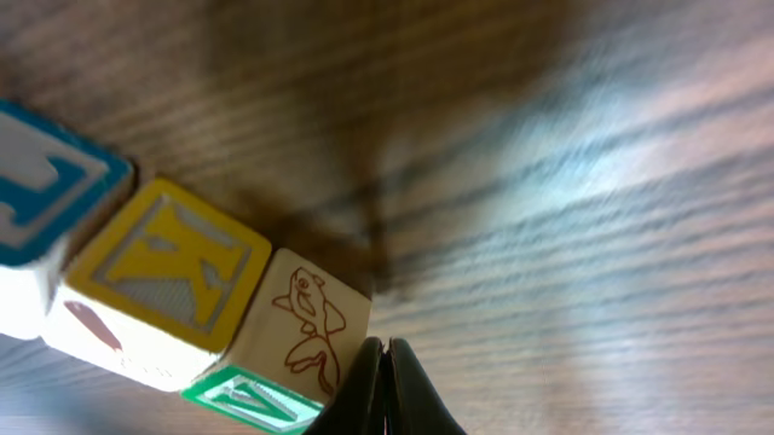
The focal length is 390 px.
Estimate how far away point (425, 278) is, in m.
0.096
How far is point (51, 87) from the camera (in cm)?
7.3
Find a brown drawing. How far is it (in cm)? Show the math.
Location: (312, 354)
Endpoints: (300, 267), (325, 392)
Size in pixels = sqrt((325 - 300)^2 + (392 - 267)^2) = 127 px
True size ≈ 2.9 cm
Depth = focal length * true size / size in pixels = 390 * 2.9 / 127 = 8.9 cm
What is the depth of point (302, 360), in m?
0.086
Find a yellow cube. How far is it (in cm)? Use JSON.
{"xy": [154, 294], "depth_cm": 7.3}
